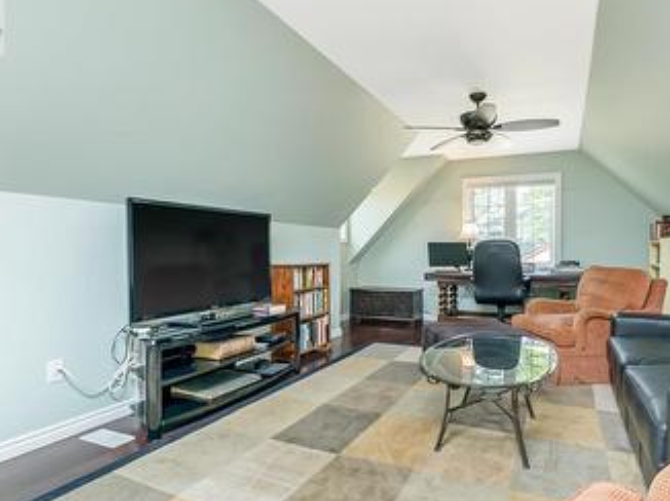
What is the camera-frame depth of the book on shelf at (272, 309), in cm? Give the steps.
Edge pixels: (253, 310), (287, 308)
True span across the view ~ 27.4 cm
Apparent span = sqrt((287 - 253)**2 + (310 - 308)**2) = 34 px
Focal length ~ 430 px
Distance = focal length * true span / apparent span = 430 * 27.4 / 34 = 346.5 cm
